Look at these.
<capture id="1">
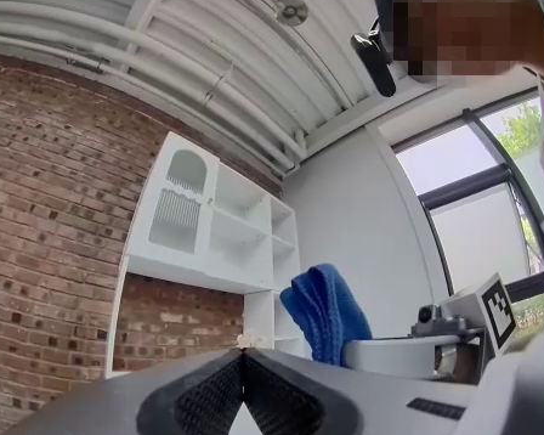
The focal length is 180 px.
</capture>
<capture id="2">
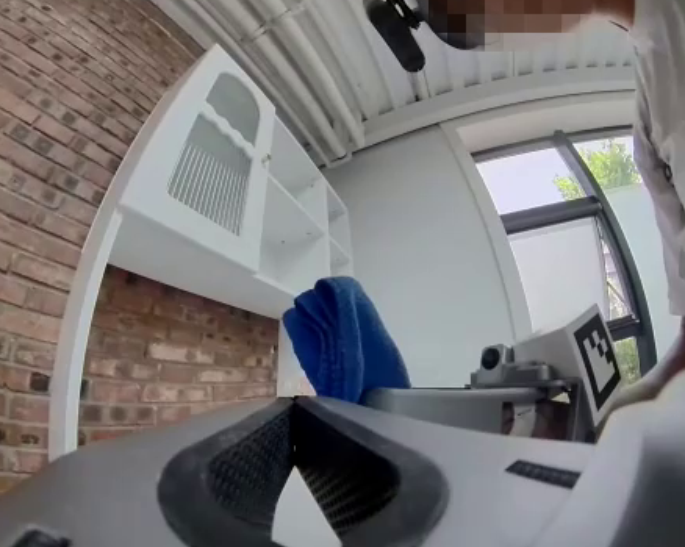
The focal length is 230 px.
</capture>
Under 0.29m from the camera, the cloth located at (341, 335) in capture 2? Yes
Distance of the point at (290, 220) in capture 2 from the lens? 0.84m
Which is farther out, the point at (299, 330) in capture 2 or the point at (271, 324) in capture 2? The point at (271, 324) in capture 2
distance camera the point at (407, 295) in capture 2 1.35m
